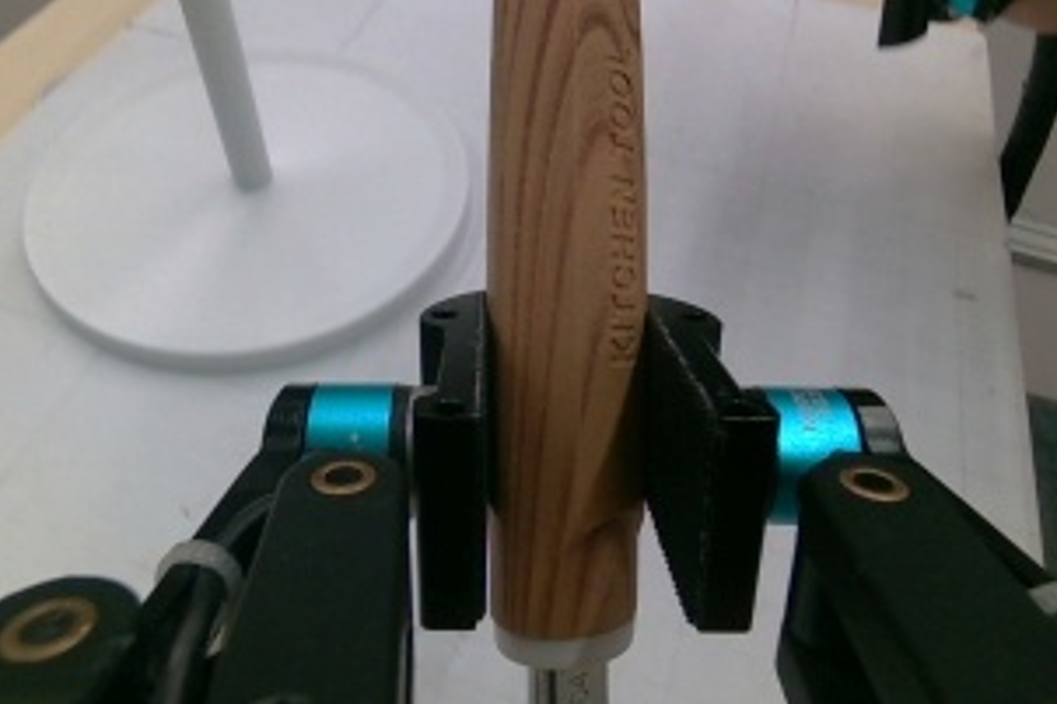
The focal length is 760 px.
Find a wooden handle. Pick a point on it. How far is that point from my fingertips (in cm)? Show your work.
Where the fingertips would meet: pixel (555, 372), depth: about 11.4 cm
Wooden handle: pixel (565, 68), depth: about 8.7 cm
Ahead = object depth - fingertip depth = 8.7 - 11.4 = -2.7 cm
Right of the fingertips: about -0.1 cm
Down from the fingertips: about -3.7 cm
Straight-line distance = sqrt(ahead^2 + right^2 + down^2) = sqrt((-2.7)^2 + (-0.1)^2 + (-3.7)^2) = 4.6 cm
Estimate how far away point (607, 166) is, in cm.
8.6
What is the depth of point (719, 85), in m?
0.444
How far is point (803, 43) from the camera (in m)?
0.474
